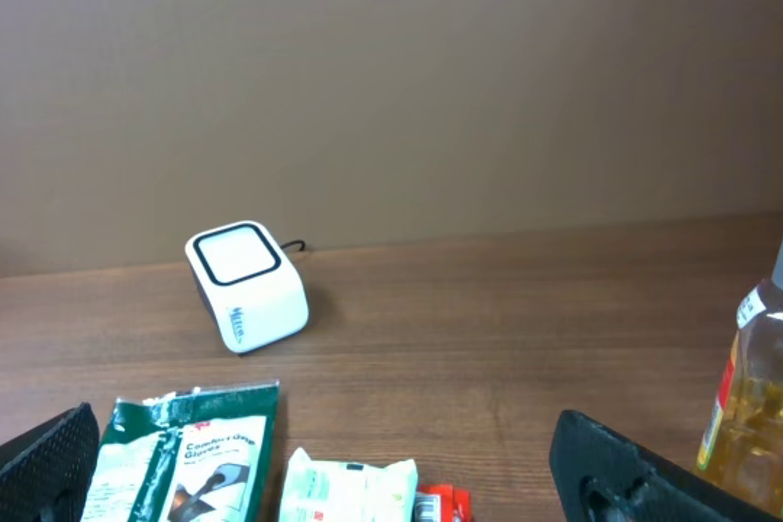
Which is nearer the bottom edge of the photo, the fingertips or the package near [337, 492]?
The package near [337, 492].
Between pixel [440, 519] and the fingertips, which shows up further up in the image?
The fingertips.
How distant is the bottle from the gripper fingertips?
25 cm.
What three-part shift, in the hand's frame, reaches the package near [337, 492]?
Right: 1 cm / down: 16 cm / forward: 12 cm.
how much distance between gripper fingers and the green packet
27 cm.
